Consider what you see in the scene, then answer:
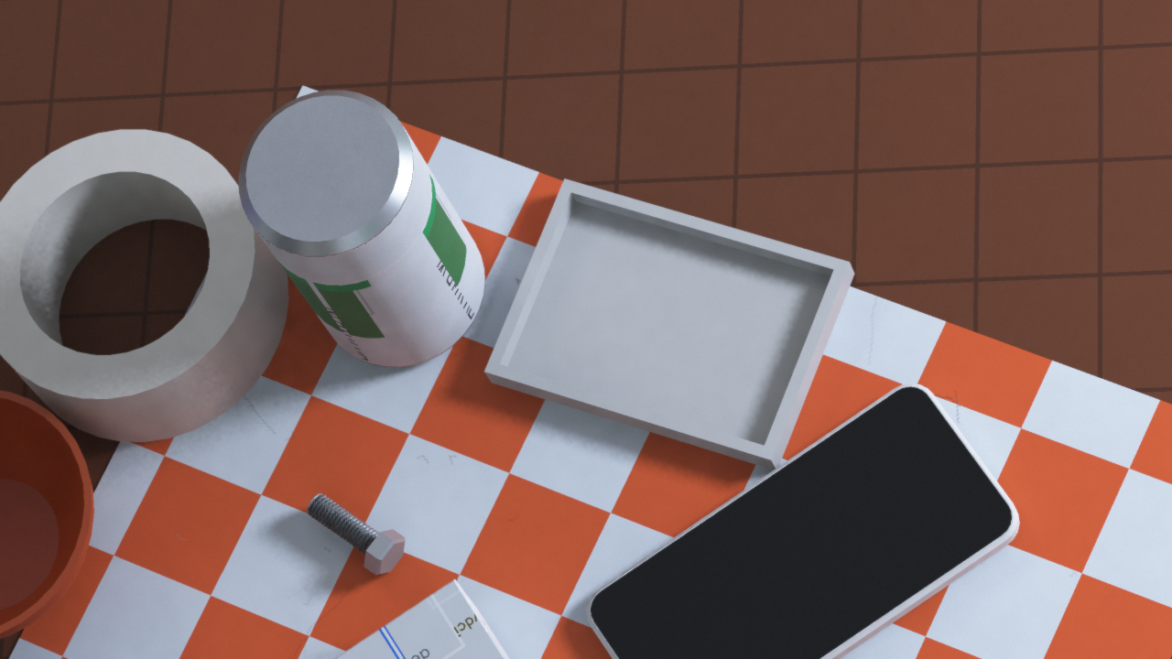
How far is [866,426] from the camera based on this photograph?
5.703 feet

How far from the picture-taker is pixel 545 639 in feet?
5.720

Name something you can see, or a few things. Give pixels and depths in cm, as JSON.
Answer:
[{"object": "bolt", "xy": [359, 534], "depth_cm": 176.2}, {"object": "tray", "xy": [670, 323], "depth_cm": 177.6}]

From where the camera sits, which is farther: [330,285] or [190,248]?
[190,248]

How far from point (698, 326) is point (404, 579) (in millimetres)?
147

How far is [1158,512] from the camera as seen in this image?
5.612 feet

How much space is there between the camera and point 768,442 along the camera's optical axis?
174.0 cm

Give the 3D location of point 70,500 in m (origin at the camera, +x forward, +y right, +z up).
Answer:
(1.792, -0.198, -0.066)

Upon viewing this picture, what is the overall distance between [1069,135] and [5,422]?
1.389 ft

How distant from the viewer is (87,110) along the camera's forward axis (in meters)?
1.868

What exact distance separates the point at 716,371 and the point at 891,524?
0.312 feet

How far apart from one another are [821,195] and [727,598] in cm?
16.7

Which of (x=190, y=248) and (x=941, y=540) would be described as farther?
(x=190, y=248)

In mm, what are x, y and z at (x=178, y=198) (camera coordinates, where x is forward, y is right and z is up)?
(1811, -158, 51)

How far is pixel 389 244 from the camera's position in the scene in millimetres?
1699

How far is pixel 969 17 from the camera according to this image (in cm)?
180.1

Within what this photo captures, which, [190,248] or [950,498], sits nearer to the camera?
[950,498]

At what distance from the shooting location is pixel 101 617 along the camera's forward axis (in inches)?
70.28
